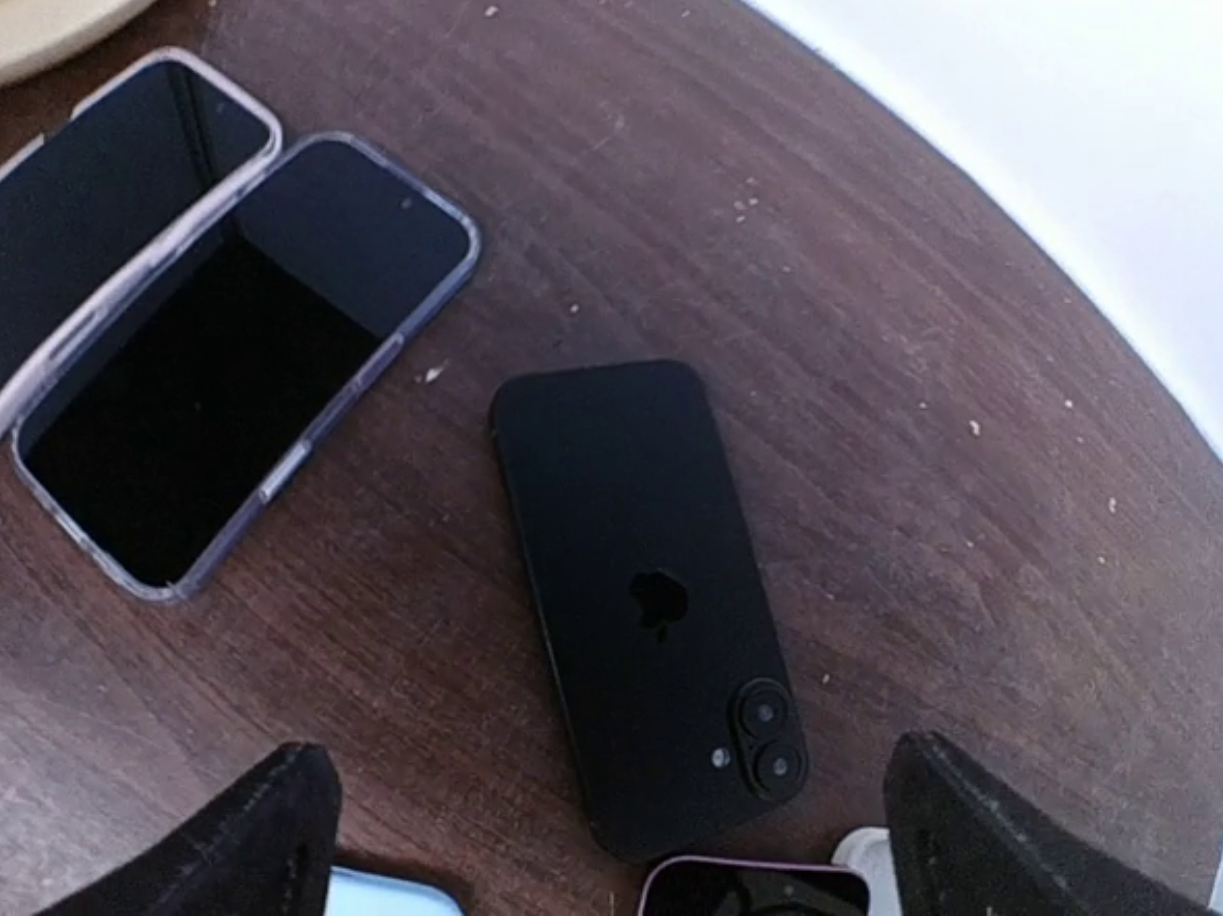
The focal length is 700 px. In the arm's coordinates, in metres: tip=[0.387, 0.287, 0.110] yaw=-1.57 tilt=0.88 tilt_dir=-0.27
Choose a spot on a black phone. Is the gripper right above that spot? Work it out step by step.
Black phone: pixel (670, 678)
Going straight down, the gripper lands at: (506, 752)
Gap right in the image ≈ 0.047 m
Gap up in the image ≈ 0.021 m
Image right, in the arm's axes = (cos(yaw), sin(yaw)) = (cos(-1.57), sin(-1.57)) = (0.001, -1.000)
Image up, in the arm's axes = (-sin(yaw), cos(yaw)) = (1.000, 0.001)
Move = gap right × image right + gap up × image up = 0.047 × (0.001, -1.000) + 0.021 × (1.000, 0.001) = (0.021, -0.047) m
Goal = tip + move = (0.387, 0.287) + (0.021, -0.047) = (0.408, 0.240) m
Distance to move = √(0.021² + (-0.047)²) = 0.051 m
Lined up (within 0.02 m)? 0.051 ≥ 0.02, so no
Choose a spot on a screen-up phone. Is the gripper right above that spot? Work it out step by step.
Screen-up phone: pixel (689, 885)
Going straight down, the gripper lands at: (506, 752)
Gap right in the image ≈ 0.051 m
Gap up in the image ≈ -0.041 m
Image right, in the arm's axes = (cos(yaw), sin(yaw)) = (cos(-1.57), sin(-1.57)) = (0.001, -1.000)
Image up, in the arm's axes = (-sin(yaw), cos(yaw)) = (1.000, 0.001)
Move = gap right × image right + gap up × image up = 0.051 × (0.001, -1.000) + (-0.041) × (1.000, 0.001) = (-0.041, -0.051) m
Goal = tip + move = (0.387, 0.287) + (-0.041, -0.051) = (0.346, 0.236) m
Distance to move = √((-0.041)² + (-0.051)²) = 0.065 m
Lined up (within 0.02 m)? 0.065 ≥ 0.02, so no
